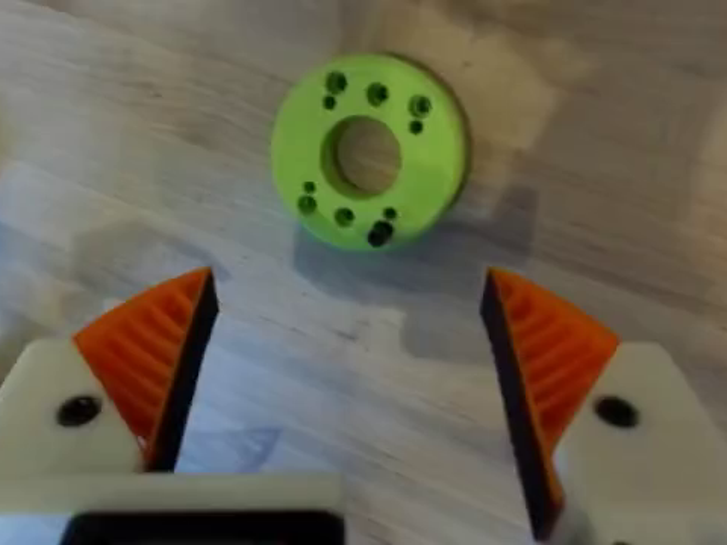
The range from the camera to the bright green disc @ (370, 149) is 0.262 metres.
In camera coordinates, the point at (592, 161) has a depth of 0.238 metres.
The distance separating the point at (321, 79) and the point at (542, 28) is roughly 0.093 metres.
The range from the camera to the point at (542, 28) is 0.227 metres.
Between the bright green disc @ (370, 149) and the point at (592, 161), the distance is 0.097 metres.
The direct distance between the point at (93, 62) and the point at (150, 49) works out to 0.038 metres.
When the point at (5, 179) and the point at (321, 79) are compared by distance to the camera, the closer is the point at (321, 79).
